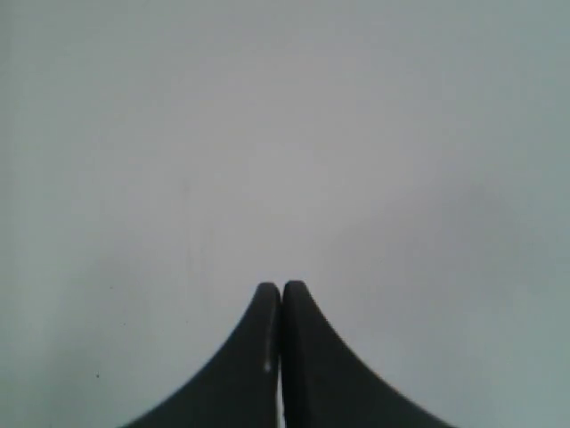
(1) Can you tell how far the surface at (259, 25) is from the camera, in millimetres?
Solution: Roughly 389 millimetres.
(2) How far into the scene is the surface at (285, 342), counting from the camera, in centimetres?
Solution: Roughly 9.5 centimetres.
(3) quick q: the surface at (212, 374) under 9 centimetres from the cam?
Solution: Yes.
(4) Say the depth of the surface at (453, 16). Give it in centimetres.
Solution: Roughly 38.6 centimetres.
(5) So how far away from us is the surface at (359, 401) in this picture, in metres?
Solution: Roughly 0.066 metres.
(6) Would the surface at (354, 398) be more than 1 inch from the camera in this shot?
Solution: Yes.
